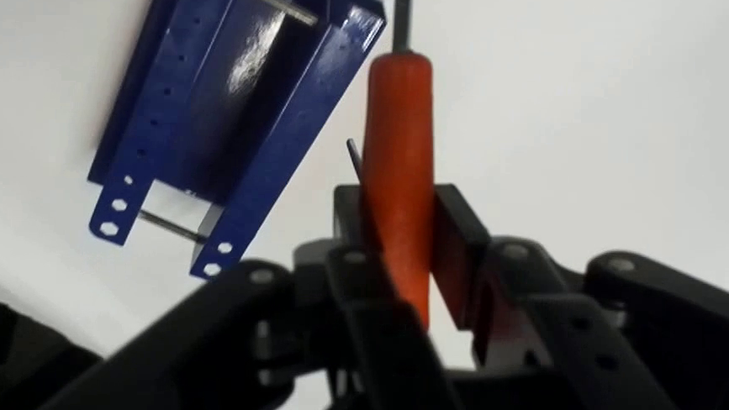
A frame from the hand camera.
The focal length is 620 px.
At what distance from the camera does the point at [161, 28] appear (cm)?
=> Roughly 34.9 centimetres from the viewpoint.
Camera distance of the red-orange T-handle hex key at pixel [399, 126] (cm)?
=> 16.2 centimetres.
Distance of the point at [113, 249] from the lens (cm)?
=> Looks like 46.9 centimetres.
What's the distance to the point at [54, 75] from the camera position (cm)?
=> Depth: 38.8 centimetres.
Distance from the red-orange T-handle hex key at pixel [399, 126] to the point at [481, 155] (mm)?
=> 272 millimetres or so.
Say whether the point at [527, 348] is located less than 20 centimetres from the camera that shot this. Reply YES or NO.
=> YES.
